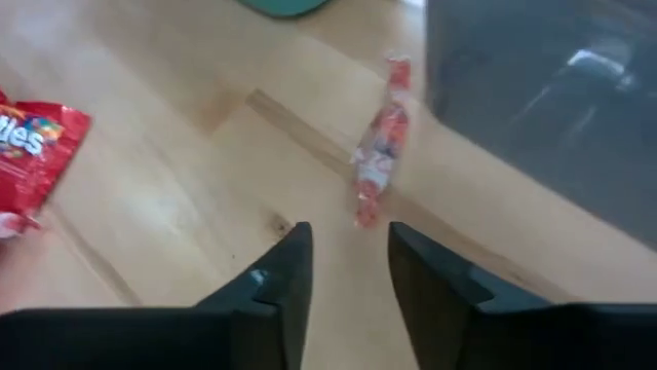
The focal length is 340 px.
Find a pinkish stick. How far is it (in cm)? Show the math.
Pixel: (375, 154)
Edge pixels: (365, 134), (403, 148)
Apparent span = √((403 - 365)² + (148 - 134)²) = 40 px
Physical span ≈ 2.0 cm
Depth = focal length · physical span / apparent span = 340 · 2.0 / 40 = 17.0 cm
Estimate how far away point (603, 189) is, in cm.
12.9
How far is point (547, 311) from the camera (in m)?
0.044
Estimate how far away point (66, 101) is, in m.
0.203
